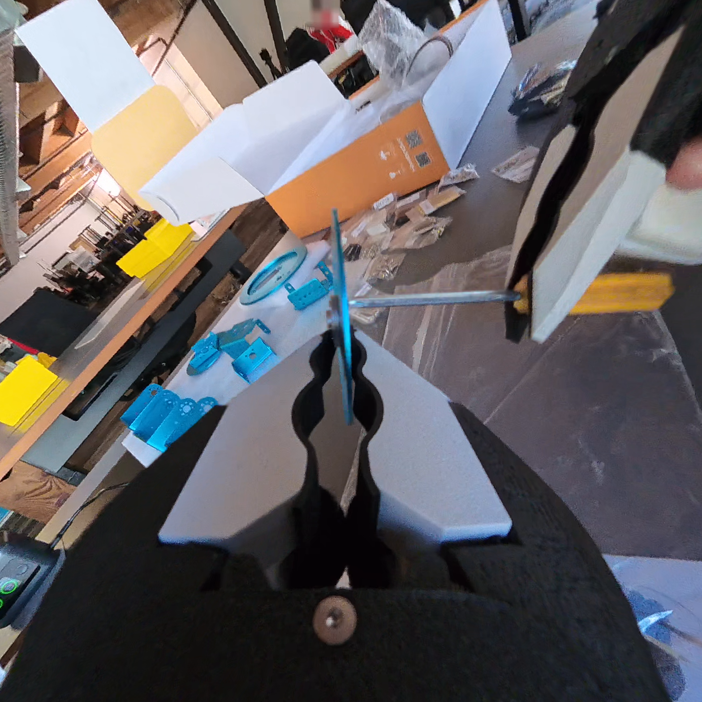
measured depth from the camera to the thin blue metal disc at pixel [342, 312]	4.4 inches
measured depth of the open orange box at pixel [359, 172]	18.9 inches
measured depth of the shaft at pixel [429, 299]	5.8 inches
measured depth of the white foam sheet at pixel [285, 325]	16.8 inches
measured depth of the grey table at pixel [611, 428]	6.6 inches
